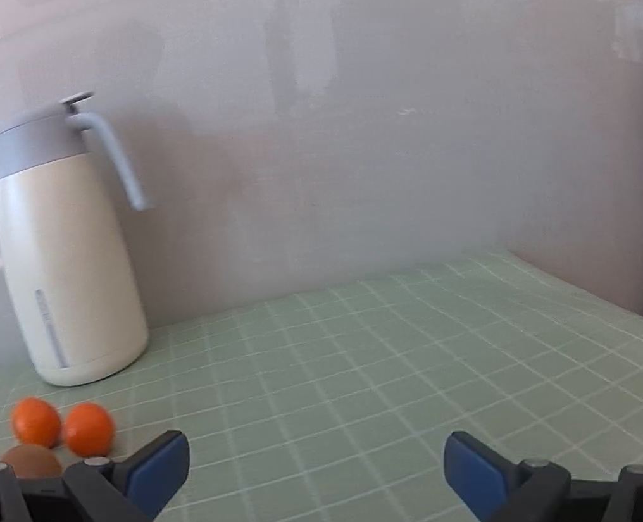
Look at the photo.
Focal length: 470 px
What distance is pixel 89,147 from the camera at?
0.430 meters

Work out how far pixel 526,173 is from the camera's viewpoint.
0.634 meters

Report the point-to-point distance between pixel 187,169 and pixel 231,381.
0.256 meters

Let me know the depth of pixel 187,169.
0.508 meters

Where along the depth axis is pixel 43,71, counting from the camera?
0.439 meters

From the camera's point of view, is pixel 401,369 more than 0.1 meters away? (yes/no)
yes

